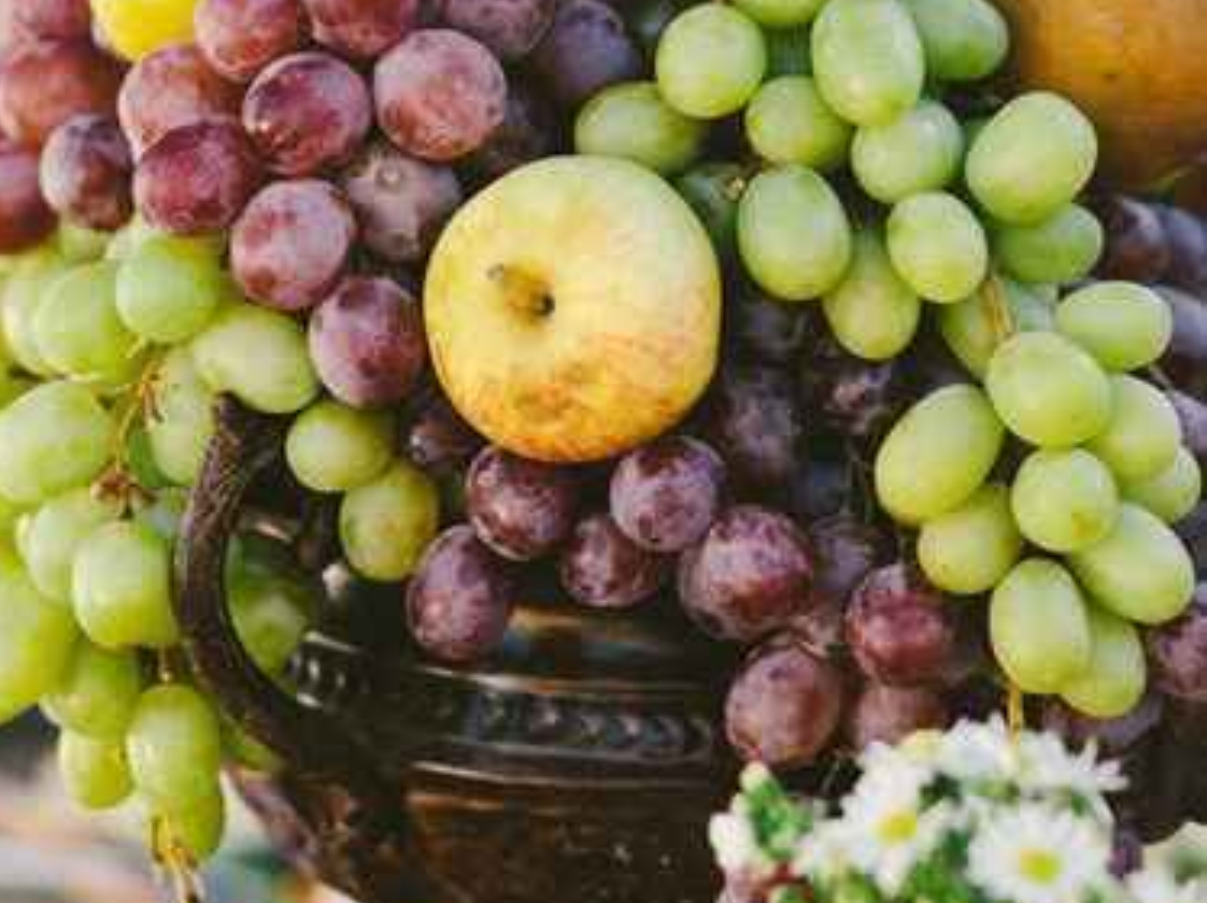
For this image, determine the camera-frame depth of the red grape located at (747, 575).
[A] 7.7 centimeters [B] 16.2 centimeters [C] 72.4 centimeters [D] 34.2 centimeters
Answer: [C] 72.4 centimeters
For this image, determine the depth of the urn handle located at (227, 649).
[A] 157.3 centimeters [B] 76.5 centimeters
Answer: [B] 76.5 centimeters
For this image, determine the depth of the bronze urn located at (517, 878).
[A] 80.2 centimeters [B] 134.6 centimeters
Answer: [A] 80.2 centimeters
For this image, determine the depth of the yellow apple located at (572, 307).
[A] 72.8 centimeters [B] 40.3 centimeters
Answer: [A] 72.8 centimeters
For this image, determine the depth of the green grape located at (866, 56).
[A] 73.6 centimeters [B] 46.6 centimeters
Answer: [A] 73.6 centimeters
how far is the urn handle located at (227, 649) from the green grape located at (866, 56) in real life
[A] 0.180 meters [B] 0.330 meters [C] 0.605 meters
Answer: [A] 0.180 meters
